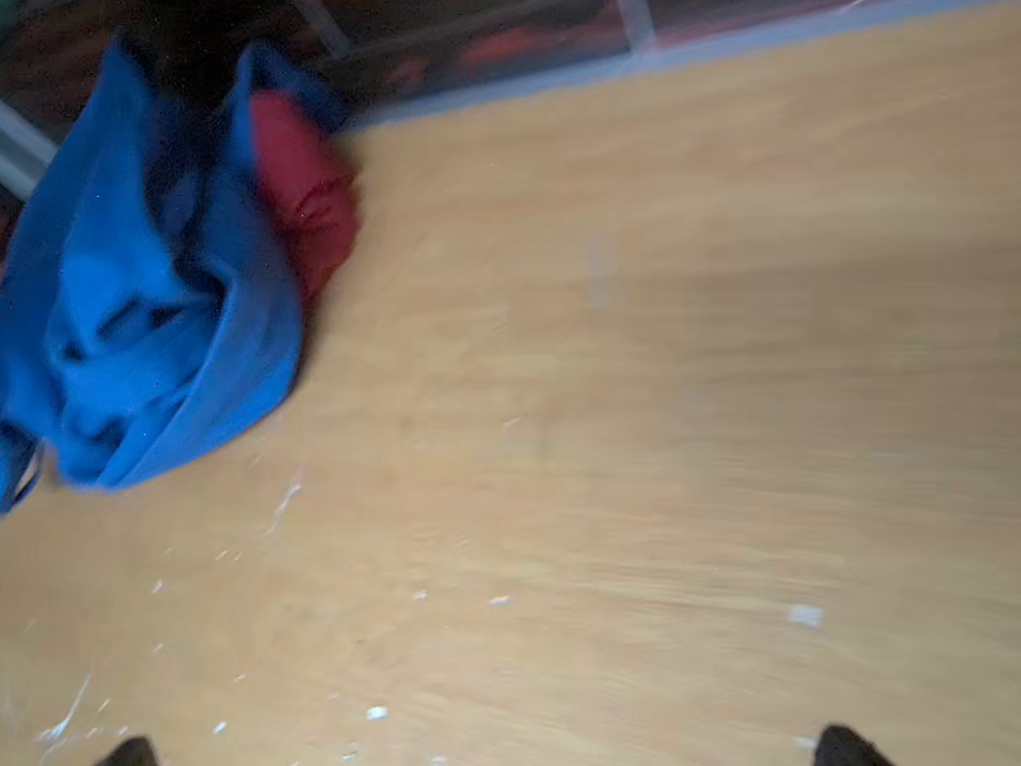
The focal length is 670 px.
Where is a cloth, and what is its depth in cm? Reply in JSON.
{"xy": [127, 355], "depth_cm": 38.6}
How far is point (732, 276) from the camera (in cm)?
35.1
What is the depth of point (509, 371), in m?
0.39
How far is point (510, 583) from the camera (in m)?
0.33
